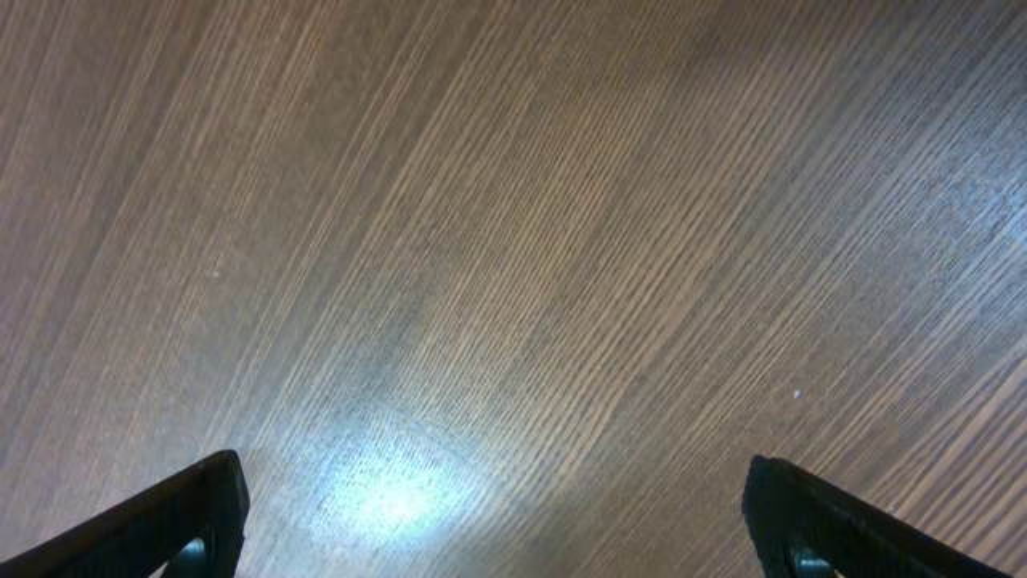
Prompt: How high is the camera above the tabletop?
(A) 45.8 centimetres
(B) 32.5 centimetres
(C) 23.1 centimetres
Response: C

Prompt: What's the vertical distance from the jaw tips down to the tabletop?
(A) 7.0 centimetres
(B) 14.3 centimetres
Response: B

